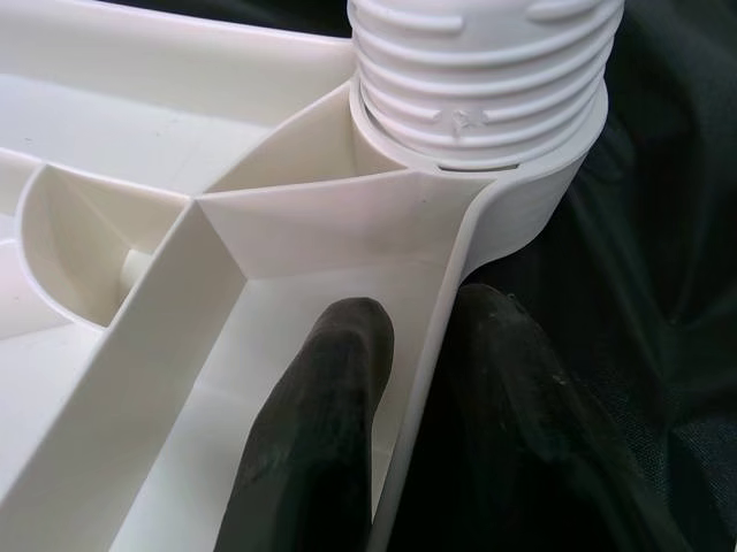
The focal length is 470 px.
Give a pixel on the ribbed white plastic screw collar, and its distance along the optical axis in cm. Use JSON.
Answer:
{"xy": [478, 82], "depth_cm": 8.0}

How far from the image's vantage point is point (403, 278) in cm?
12.9

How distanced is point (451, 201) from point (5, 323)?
5.32 inches

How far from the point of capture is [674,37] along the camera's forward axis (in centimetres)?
13.2

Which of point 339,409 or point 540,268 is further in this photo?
point 540,268

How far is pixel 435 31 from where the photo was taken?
0.074 meters

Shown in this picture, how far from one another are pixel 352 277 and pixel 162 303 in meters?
0.050

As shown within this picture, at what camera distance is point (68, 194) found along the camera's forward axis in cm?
13.2

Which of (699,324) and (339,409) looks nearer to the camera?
(339,409)

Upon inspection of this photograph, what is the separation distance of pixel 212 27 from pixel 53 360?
0.380 ft

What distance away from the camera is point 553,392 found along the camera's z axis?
0.061 m

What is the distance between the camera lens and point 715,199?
115 millimetres

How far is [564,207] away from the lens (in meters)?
0.124

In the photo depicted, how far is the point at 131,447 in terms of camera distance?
11.0 cm

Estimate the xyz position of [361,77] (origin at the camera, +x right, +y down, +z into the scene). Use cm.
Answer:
(-0.2, -4.2, 9.8)

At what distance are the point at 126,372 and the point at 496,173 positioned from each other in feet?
0.302

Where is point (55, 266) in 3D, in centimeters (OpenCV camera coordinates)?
(-8.4, -0.2, 12.4)

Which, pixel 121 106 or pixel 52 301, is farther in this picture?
pixel 121 106
